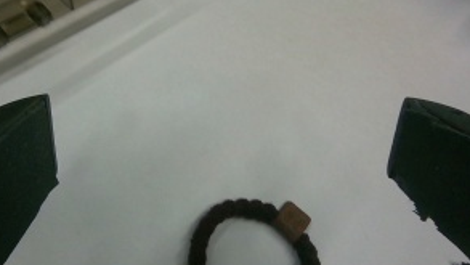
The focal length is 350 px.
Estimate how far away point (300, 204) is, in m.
0.182
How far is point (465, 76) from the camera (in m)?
0.251
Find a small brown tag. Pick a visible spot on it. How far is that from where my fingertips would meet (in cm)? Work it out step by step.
Where the fingertips would meet: pixel (219, 119), depth: about 11.4 cm
Small brown tag: pixel (292, 216), depth: about 17.3 cm
Forward = object depth - fingertip depth = 17.3 - 11.4 = 5.9 cm
Right of the fingertips: about 4.2 cm
Down from the fingertips: about 5.2 cm
Distance = sqrt(forward^2 + right^2 + down^2) = sqrt(5.9^2 + 4.2^2 + 5.2^2) = 8.9 cm
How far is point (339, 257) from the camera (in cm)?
16.9
